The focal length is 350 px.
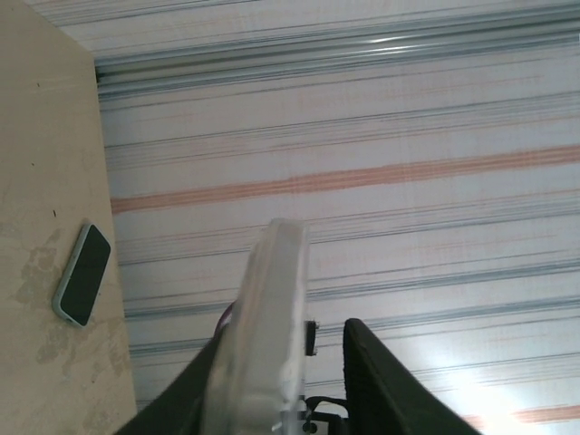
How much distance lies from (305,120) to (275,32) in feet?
0.55

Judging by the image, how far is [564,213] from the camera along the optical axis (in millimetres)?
706

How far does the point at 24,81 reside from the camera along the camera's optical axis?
0.45 m

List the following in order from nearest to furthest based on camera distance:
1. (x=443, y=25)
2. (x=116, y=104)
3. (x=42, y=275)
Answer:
1. (x=42, y=275)
2. (x=443, y=25)
3. (x=116, y=104)

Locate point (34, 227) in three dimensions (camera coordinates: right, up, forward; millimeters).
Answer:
(-321, -16, 445)

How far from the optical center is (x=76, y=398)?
1.599 feet

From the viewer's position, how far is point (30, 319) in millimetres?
421

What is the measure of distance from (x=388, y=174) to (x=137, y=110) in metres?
0.52

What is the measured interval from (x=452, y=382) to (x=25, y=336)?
2.441ft

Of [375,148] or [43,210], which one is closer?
[43,210]

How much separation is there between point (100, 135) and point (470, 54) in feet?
2.38

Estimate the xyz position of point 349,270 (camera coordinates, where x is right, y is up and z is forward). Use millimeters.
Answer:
(127, -111, 713)

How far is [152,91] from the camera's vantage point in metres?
0.70

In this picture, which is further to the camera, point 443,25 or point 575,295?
point 575,295

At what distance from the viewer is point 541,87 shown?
0.70m

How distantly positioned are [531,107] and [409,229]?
1.134 feet

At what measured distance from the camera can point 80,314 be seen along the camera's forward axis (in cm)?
50.0

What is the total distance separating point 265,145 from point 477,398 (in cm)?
67.2

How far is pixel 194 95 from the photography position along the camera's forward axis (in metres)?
0.70

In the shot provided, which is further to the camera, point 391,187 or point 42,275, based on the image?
point 391,187

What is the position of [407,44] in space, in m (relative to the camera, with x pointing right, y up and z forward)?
(0.234, 0.330, 0.679)

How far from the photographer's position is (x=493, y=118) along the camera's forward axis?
2.299 feet

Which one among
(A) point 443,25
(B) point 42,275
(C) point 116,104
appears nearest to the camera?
(B) point 42,275
